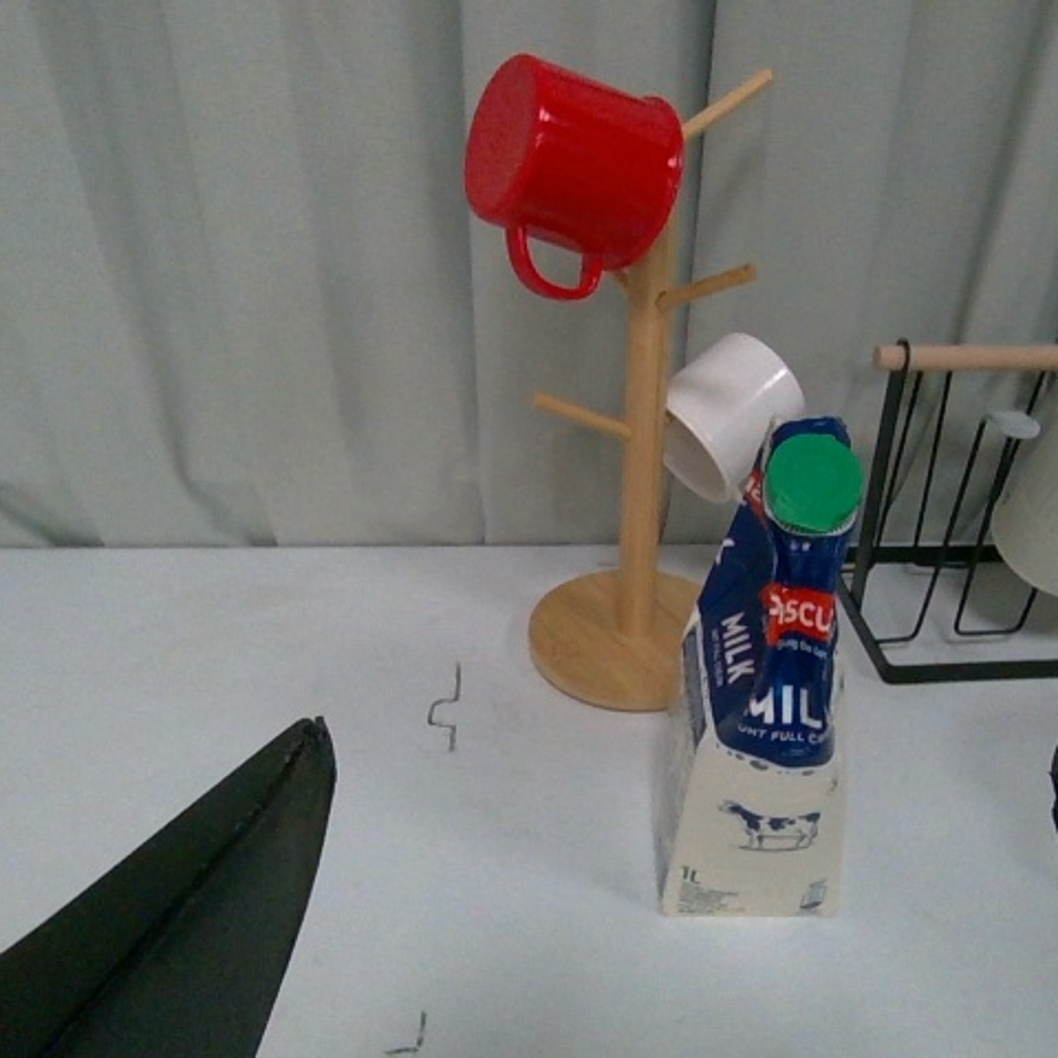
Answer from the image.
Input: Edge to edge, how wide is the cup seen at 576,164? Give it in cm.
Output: 8.9 centimetres
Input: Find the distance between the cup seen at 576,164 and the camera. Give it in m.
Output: 0.334 metres
